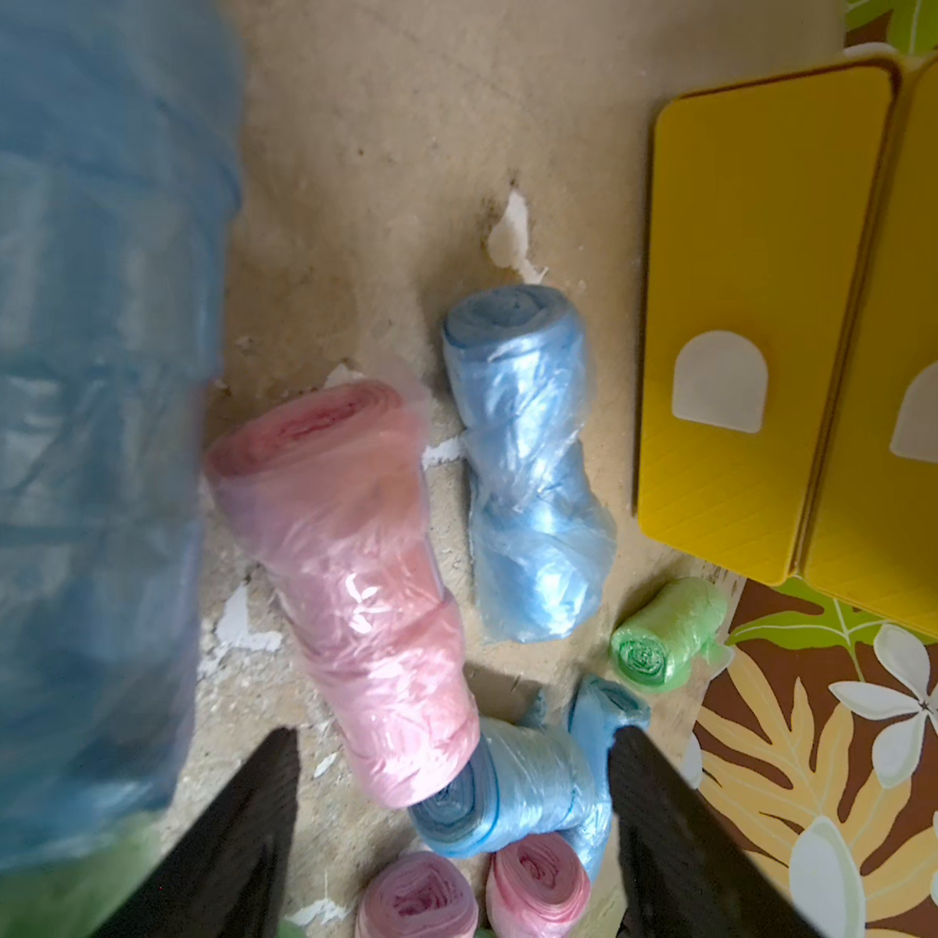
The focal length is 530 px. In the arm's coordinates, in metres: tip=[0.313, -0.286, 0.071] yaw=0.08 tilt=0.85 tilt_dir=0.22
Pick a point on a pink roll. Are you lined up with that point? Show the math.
Pink roll: at (359, 569)
Where the gripper would land, going straight down: (367, 682)
Error right in the picture ≈ 0.000 m
Error up in the picture ≈ 0.026 m
Picture right, in the arm's axes = (cos(yaw), sin(yaw)) = (cos(0.08), sin(0.08)) = (0.997, 0.080)
Picture up, in the arm's axes = (-sin(yaw), cos(yaw)) = (-0.080, 0.997)
Move = error right × picture right + error up × picture up = 0.000 × (0.997, 0.080) + 0.026 × (-0.080, 0.997) = (-0.002, 0.026) m
New position = tip + move = (0.313, -0.286) + (-0.002, 0.026) = (0.311, -0.260) m
Length of the move = √((-0.002)² + 0.026²) = 0.026 m
Lined up (within 0.02 m)? 0.026 ≥ 0.02, so no
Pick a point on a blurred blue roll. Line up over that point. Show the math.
Blurred blue roll: at (26, 407)
Where the gripper would land, going straight down: (367, 682)
Error right in the picture ≈ -0.043 m
Error up in the picture ≈ 0.066 m
Picture right, in the arm's axes = (cos(yaw), sin(yaw)) = (cos(0.08), sin(0.08)) = (0.997, 0.080)
Picture up, in the arm's axes = (-sin(yaw), cos(yaw)) = (-0.080, 0.997)
Move = error right × picture right + error up × picture up = -0.043 × (0.997, 0.080) + 0.066 × (-0.080, 0.997) = (-0.048, 0.062) m
New position = tip + move = (0.313, -0.286) + (-0.048, 0.062) = (0.265, -0.224) m
Length of the move = √((-0.048)² + 0.062²) = 0.078 m
Lined up already (within 0.02 m)? 0.078 ≥ 0.02, so no
